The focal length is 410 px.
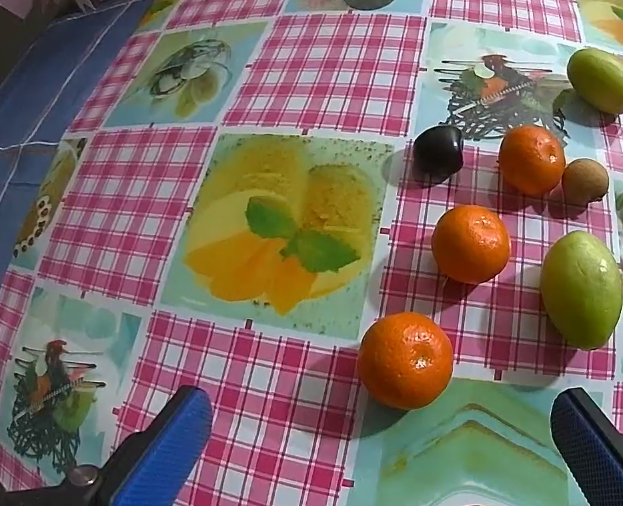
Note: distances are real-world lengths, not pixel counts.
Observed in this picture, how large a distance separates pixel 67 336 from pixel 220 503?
0.14 metres

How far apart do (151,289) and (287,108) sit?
13.8 cm

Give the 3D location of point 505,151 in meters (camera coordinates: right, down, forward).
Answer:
(0.094, -0.051, 0.181)

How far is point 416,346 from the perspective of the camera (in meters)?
0.15

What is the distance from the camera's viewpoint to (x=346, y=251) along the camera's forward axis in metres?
0.20

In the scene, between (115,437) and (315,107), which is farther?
(315,107)

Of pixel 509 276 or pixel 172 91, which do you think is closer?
pixel 509 276

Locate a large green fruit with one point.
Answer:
[581,289]

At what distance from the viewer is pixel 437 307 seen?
0.18 metres

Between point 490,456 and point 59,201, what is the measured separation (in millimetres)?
326

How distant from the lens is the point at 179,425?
0.301 feet

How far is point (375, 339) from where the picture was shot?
6.06 inches

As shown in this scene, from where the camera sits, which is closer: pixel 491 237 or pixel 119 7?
pixel 491 237

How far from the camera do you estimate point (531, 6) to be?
25.1 centimetres

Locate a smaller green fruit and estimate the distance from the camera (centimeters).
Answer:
[603,79], 18.1 centimeters

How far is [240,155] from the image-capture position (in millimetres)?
244

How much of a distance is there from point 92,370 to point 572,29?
40.8 cm

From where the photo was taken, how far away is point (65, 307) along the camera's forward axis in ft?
0.76

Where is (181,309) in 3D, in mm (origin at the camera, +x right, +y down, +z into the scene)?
(-71, 29, 212)
